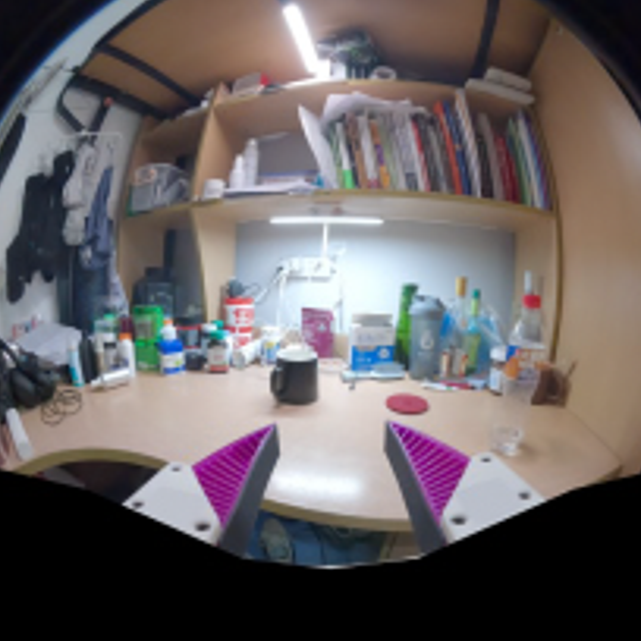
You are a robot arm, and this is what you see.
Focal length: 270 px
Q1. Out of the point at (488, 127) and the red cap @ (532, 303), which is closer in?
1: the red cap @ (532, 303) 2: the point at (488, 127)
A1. 1

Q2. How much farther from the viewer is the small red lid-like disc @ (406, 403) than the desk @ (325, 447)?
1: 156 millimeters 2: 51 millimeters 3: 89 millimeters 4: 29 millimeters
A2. 1

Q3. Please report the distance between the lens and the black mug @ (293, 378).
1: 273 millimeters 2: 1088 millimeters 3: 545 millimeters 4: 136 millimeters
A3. 3

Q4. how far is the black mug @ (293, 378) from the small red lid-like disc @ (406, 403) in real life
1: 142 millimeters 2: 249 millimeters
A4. 2

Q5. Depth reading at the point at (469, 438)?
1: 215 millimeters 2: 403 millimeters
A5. 2

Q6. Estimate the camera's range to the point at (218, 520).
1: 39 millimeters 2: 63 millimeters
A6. 2

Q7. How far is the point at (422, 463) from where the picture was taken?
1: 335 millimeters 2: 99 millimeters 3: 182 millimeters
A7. 2

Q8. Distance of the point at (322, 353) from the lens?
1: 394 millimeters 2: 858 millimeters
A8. 2

